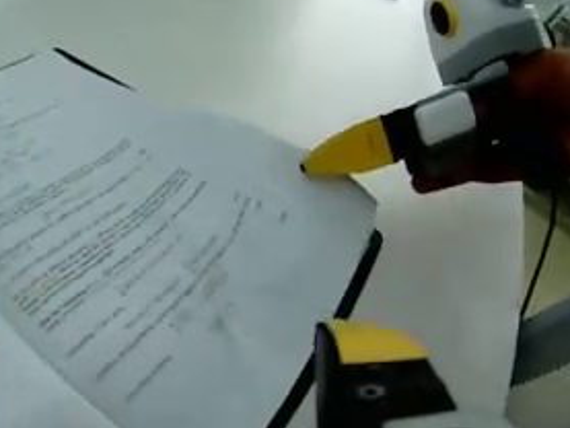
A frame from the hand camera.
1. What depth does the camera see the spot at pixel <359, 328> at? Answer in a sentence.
Measured from the camera, the spot at pixel <359, 328> is 5 inches away.
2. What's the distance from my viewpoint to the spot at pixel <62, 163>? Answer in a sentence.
In camera coordinates, the spot at pixel <62, 163> has a depth of 9 inches.
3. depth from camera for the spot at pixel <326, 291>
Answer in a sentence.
The distance between the camera and the spot at pixel <326, 291> comes out to 9 inches.
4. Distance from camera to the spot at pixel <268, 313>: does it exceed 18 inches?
no
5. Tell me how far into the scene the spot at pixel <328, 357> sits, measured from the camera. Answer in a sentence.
From the viewpoint of this photo, the spot at pixel <328, 357> is 4 inches away.
